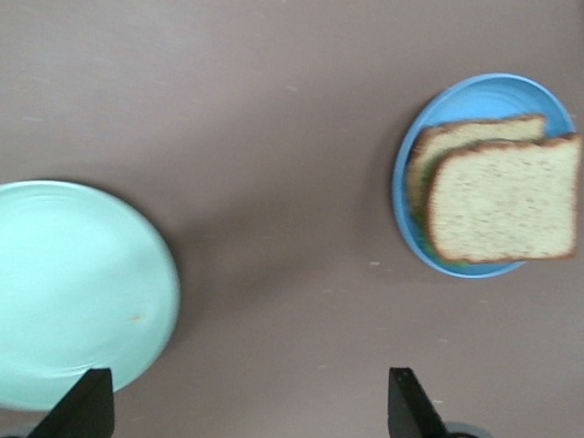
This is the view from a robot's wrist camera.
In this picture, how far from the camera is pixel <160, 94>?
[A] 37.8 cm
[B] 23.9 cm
[A] 37.8 cm
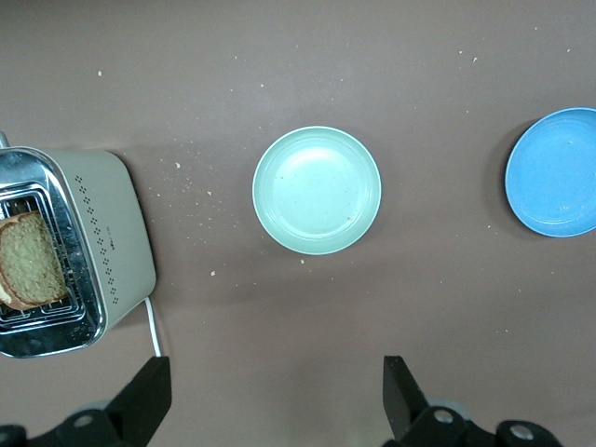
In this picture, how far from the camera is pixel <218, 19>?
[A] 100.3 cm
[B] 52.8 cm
[B] 52.8 cm
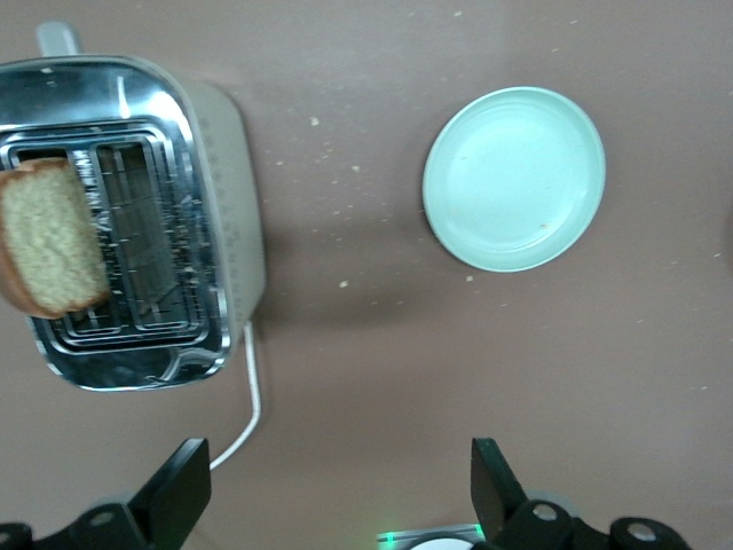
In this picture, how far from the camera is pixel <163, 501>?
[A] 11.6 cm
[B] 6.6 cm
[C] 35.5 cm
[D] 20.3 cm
[A] 11.6 cm
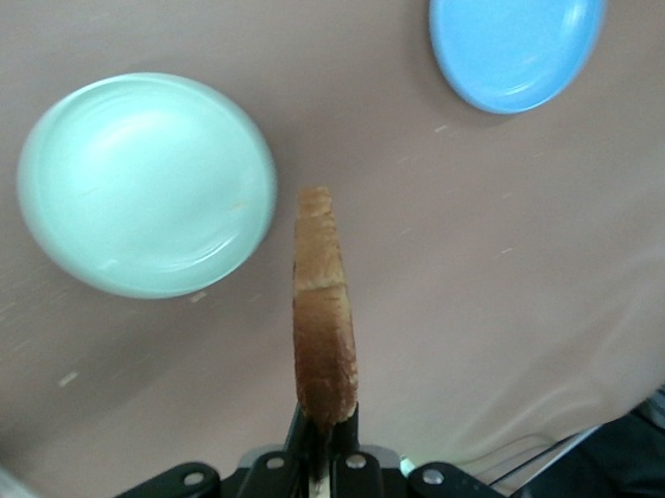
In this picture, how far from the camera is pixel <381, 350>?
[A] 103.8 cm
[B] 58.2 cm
[B] 58.2 cm
